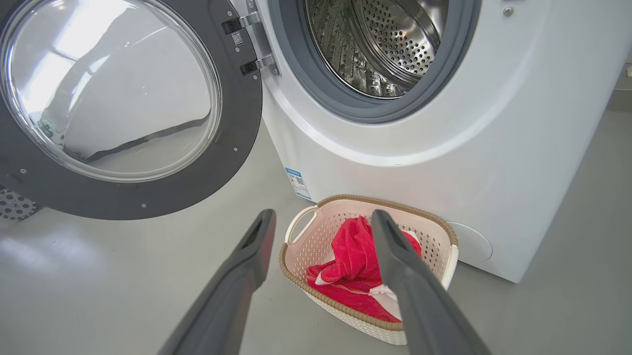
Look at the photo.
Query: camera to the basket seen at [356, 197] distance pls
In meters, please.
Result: 0.55 meters.
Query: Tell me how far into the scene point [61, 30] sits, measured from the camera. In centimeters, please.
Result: 35 centimeters.
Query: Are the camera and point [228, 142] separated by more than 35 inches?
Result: No.
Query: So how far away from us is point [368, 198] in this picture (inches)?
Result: 21 inches.
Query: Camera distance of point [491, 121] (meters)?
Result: 0.30 meters.
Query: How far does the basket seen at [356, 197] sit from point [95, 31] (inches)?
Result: 21 inches.
